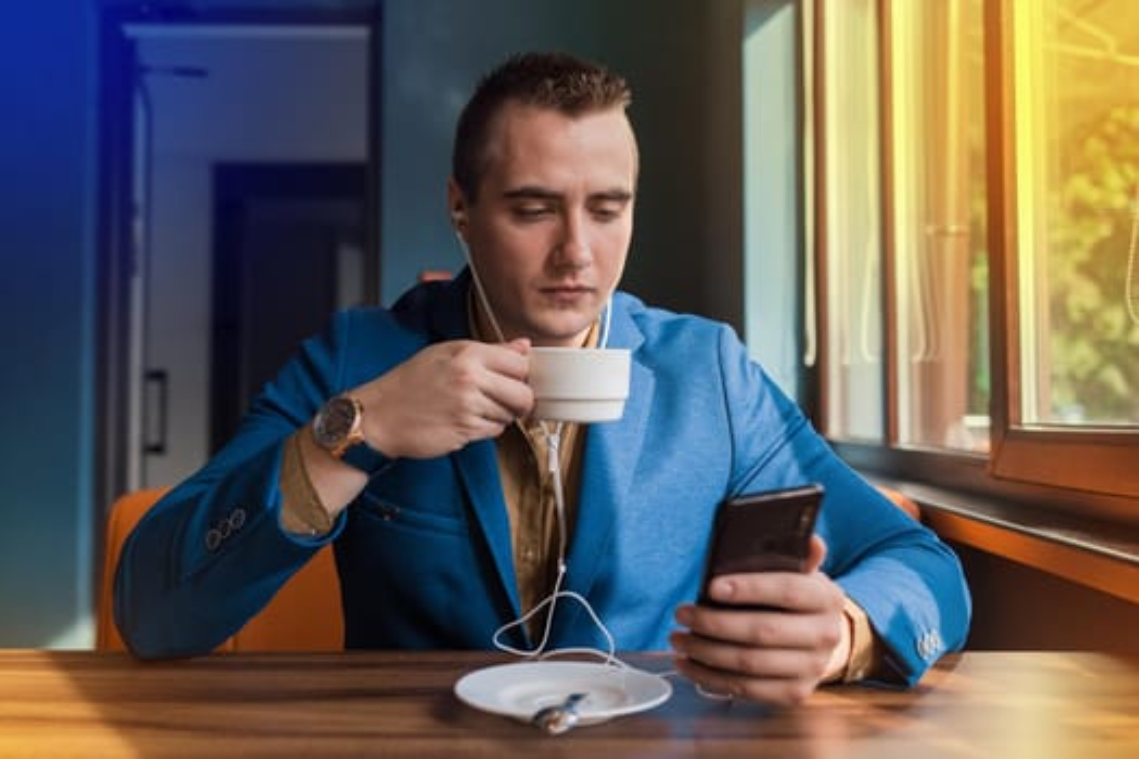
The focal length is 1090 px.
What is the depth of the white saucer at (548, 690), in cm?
88.7
